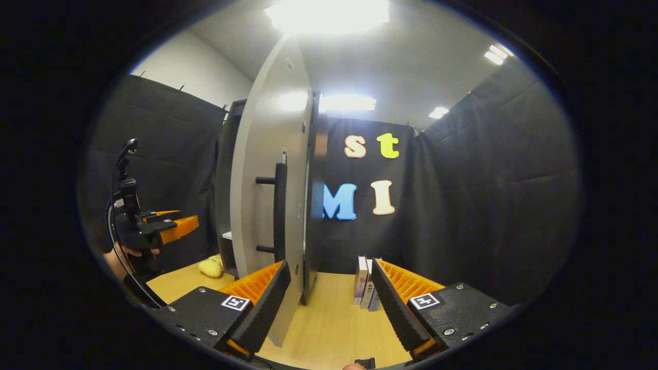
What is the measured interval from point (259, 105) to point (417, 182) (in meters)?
1.23

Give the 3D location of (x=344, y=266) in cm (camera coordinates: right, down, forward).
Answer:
(10.0, 62.4, 103.9)

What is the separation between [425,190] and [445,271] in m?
0.66

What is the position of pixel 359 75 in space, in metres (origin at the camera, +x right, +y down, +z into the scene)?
(0.432, -1.902, 1.876)

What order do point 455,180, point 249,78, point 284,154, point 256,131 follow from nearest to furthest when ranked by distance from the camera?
point 256,131, point 284,154, point 455,180, point 249,78

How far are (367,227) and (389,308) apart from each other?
3.548 feet

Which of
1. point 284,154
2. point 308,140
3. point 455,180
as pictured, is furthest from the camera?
point 455,180

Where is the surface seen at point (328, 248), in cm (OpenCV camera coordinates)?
(-1.2, 47.4, 108.5)

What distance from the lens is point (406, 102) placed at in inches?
93.71

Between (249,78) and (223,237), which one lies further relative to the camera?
(249,78)

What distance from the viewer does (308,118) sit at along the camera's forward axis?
475 millimetres

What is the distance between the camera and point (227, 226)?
23.65 inches

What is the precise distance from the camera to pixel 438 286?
0.07 meters

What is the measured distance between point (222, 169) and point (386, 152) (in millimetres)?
1186

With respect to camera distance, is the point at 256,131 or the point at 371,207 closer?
the point at 256,131

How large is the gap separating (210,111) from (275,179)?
1.64 m

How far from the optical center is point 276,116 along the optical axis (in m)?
0.22

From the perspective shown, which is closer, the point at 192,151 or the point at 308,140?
the point at 308,140

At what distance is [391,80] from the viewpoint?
187.6 centimetres

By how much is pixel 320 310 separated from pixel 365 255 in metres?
0.62

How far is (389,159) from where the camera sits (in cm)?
126.6

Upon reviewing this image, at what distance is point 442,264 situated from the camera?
0.69 meters

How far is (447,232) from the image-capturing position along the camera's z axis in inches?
29.24
